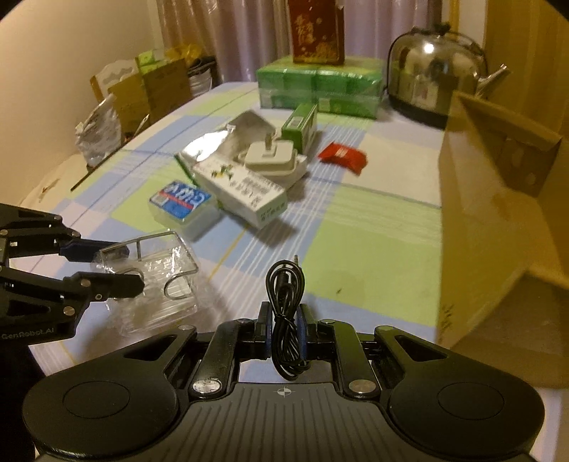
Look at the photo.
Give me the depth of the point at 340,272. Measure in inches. roughly 9.8in
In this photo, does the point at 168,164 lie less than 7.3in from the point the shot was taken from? no
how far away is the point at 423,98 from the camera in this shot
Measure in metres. roughly 0.444m
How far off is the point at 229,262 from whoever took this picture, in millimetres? roughly 264mm
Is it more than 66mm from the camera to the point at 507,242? yes
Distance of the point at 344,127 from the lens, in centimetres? roughly 45.4cm
